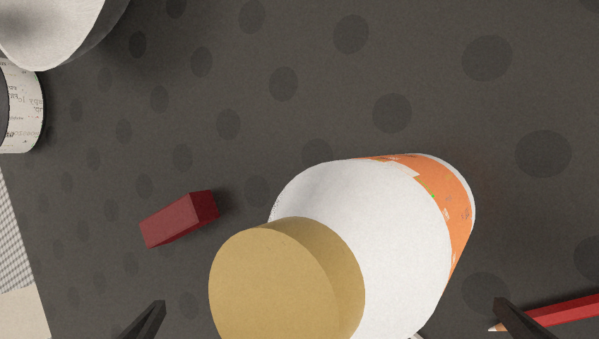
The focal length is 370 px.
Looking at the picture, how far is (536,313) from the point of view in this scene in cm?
15.0

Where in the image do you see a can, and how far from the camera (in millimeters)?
[20, 108], 312 millimeters

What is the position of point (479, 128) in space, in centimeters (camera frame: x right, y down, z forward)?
(7.8, -1.8, 16.1)

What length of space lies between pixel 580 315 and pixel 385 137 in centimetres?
10.4

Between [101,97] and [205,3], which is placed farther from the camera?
[101,97]

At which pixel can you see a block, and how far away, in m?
[179, 218], 0.227 m

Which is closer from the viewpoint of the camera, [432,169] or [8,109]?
[432,169]

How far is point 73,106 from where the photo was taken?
1.023 feet

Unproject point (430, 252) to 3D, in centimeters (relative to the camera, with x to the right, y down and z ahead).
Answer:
(3.1, 2.0, 8.8)

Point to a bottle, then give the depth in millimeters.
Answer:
(346, 253), 74 millimeters

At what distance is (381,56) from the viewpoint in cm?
18.0

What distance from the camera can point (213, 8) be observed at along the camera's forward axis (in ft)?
0.756

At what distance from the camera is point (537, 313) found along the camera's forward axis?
0.149 metres

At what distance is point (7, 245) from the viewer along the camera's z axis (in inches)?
83.91

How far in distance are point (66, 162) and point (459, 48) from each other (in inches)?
12.52

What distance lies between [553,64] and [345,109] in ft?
0.292

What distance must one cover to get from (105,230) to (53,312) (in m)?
0.123

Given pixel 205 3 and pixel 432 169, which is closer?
pixel 432 169

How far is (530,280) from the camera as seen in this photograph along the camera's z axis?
15.5cm

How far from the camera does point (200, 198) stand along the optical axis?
9.01 inches
